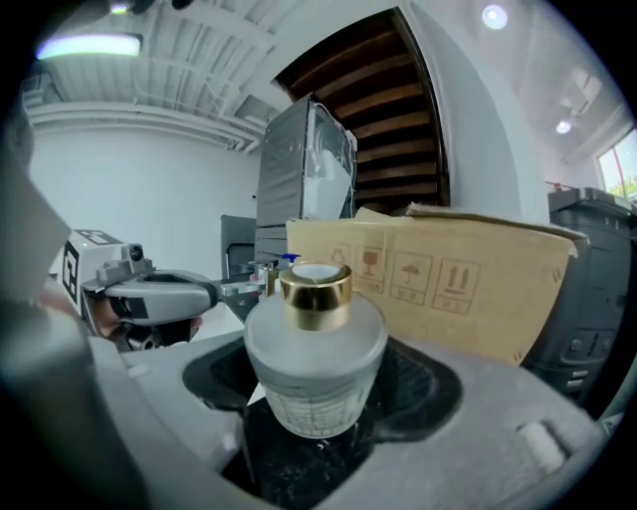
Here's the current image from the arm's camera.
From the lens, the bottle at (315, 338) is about 0.052m away.
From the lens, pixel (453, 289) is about 0.151m away.
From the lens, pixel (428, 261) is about 0.168m away.
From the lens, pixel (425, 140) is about 1.206m away.
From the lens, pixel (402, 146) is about 1.380m away.
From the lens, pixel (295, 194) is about 0.781m away.
